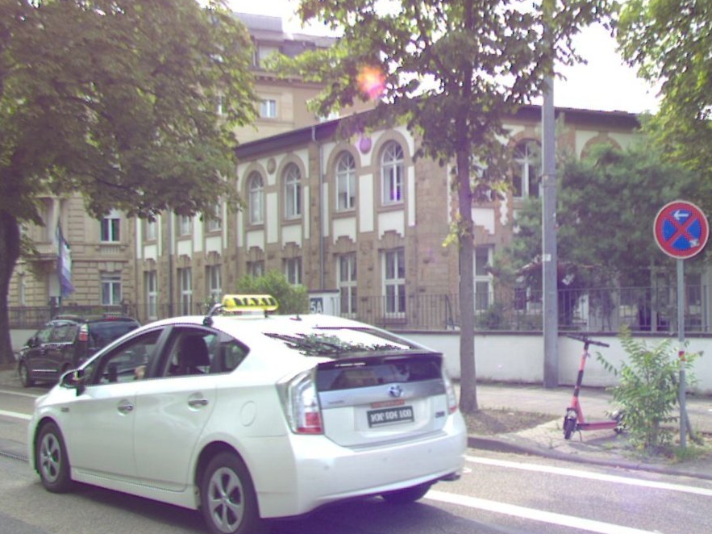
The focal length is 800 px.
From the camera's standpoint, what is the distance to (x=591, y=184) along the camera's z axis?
2043 centimetres

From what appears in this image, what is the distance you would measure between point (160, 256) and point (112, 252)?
40.1 feet

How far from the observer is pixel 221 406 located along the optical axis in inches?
209

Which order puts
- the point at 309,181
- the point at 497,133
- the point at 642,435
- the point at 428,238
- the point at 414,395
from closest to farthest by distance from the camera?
the point at 414,395
the point at 642,435
the point at 497,133
the point at 428,238
the point at 309,181

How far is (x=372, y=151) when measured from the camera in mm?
27645

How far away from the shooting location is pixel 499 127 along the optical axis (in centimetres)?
1053

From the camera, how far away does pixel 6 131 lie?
23374 millimetres

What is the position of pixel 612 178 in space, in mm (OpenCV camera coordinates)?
(6677, -2246, 20355)

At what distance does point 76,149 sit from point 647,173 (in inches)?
543

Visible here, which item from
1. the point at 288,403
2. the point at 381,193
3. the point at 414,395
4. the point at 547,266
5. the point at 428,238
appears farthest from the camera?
the point at 381,193

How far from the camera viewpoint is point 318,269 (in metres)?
29.4

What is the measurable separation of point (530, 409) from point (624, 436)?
13.5 feet

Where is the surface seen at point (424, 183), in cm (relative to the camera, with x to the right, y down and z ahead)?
(221, -255, 2545)

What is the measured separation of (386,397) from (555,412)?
131 cm

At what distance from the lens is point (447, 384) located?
14.1 ft

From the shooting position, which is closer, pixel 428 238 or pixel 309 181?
pixel 428 238

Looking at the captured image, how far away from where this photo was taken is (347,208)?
28.8 metres

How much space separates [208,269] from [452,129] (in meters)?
26.1

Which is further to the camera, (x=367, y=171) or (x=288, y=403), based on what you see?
(x=367, y=171)

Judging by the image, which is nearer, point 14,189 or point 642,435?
point 642,435

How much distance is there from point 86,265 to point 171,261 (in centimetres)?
1319

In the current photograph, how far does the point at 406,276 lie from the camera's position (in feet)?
85.7

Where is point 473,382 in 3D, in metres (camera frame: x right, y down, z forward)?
(0.75, 0.72, 5.05)
